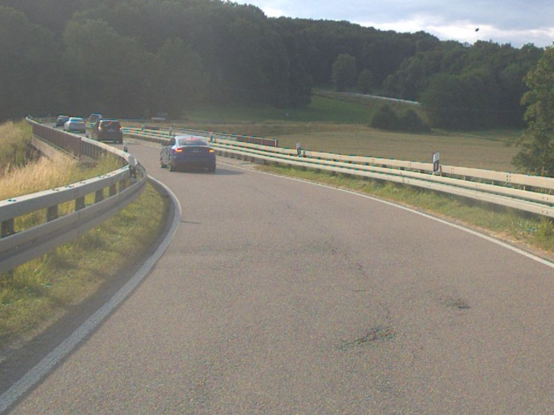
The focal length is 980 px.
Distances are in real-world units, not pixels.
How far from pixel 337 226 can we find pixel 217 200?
26.5 ft

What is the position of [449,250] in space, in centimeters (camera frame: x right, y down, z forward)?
(239, 58, 1350)

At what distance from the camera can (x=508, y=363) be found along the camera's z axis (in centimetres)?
671

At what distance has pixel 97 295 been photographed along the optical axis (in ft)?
34.9

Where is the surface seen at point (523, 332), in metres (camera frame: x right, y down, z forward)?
(1.96, 0.96, 7.73)

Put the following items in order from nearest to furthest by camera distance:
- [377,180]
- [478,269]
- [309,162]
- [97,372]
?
[97,372]
[478,269]
[377,180]
[309,162]

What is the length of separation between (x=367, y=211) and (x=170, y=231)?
5191 mm

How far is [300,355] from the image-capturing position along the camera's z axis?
23.8ft

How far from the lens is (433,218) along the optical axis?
749 inches

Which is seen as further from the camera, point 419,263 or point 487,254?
point 487,254

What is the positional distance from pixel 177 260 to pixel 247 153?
3294 cm

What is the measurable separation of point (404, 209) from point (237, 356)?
47.4 feet

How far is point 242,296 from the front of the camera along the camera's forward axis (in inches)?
397

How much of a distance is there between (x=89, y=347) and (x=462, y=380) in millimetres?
3057

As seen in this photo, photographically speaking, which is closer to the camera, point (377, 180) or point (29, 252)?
point (29, 252)

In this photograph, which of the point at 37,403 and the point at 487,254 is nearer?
the point at 37,403

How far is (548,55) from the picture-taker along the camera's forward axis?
174ft

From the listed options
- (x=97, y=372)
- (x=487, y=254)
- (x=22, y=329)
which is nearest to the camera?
(x=97, y=372)

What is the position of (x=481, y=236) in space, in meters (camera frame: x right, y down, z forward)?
(3.23, 0.44, 15.32)

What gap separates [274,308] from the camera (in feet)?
30.5

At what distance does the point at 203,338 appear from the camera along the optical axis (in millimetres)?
7994

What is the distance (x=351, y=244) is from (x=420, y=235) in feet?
5.32

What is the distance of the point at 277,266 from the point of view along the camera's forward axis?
1240 centimetres
